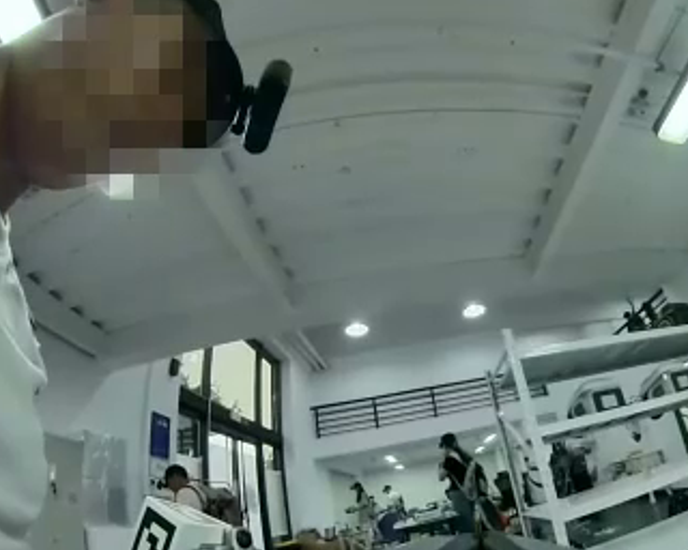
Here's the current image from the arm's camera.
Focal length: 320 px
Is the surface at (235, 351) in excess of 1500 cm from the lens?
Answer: nope
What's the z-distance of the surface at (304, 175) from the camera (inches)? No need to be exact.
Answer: 78 in from the camera.
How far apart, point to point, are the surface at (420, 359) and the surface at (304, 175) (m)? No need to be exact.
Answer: roughly 5.98 m
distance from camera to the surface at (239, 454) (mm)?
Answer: Somewhere near 5276 mm.
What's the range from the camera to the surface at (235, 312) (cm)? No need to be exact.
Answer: I'd estimate 279 cm.
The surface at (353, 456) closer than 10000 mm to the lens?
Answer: yep
